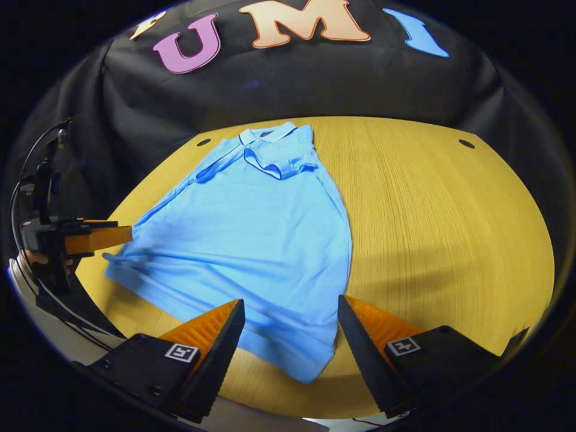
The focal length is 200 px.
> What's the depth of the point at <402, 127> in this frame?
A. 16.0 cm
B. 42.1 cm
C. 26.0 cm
B
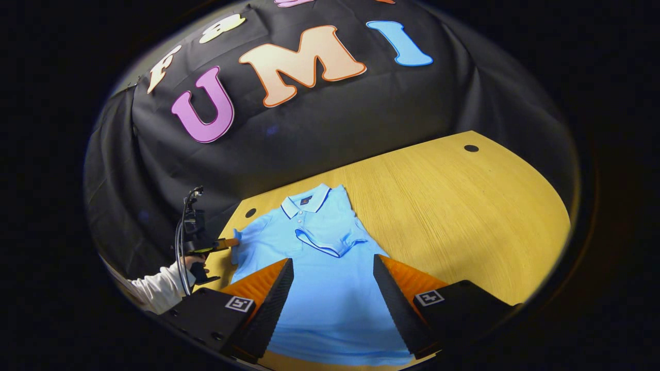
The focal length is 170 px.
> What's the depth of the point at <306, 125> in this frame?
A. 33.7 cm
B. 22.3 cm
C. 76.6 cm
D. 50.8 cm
D
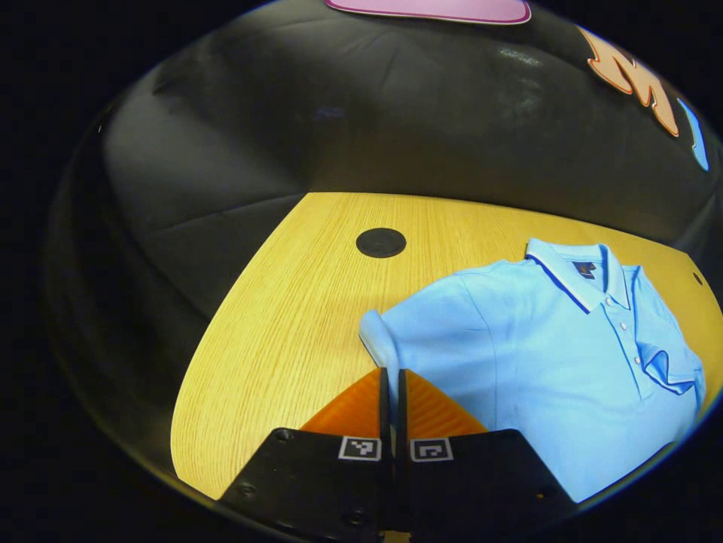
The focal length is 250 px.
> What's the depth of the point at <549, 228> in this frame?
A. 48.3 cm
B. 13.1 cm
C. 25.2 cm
C
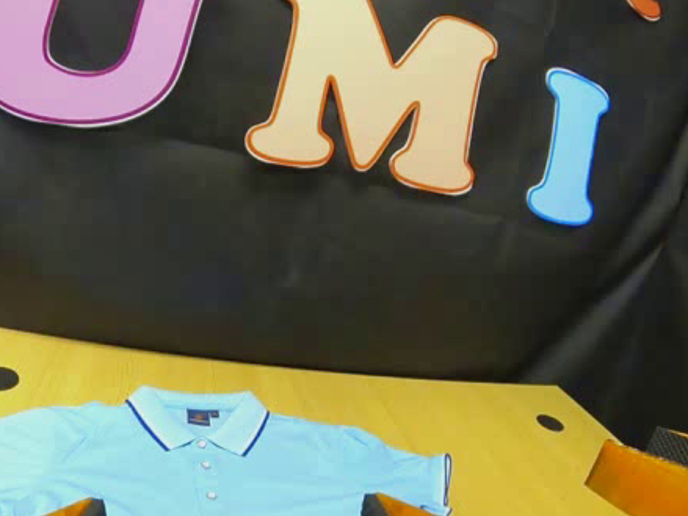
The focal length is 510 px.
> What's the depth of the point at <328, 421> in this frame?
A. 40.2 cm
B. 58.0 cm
B
